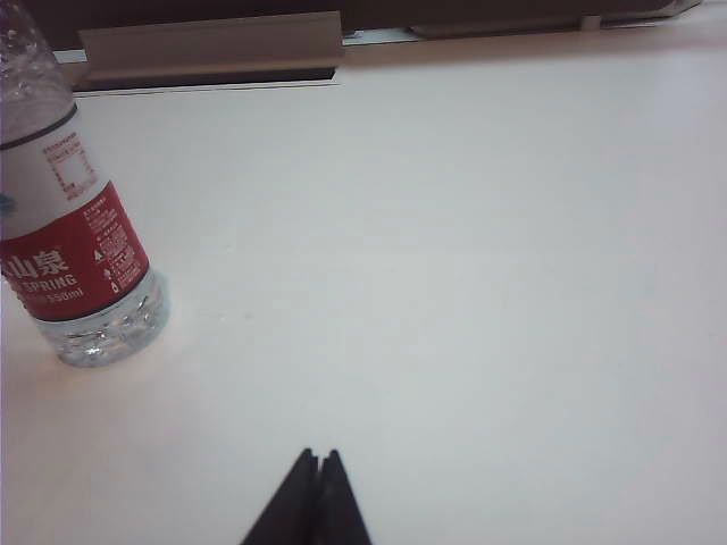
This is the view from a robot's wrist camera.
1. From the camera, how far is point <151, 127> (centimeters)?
56.1 cm
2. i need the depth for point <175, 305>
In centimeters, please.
31.9 cm
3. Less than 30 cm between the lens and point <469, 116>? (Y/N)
N
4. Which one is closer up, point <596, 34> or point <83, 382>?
Point <83, 382>
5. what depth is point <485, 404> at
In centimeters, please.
24.2 cm
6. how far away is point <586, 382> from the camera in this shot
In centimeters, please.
24.7 cm
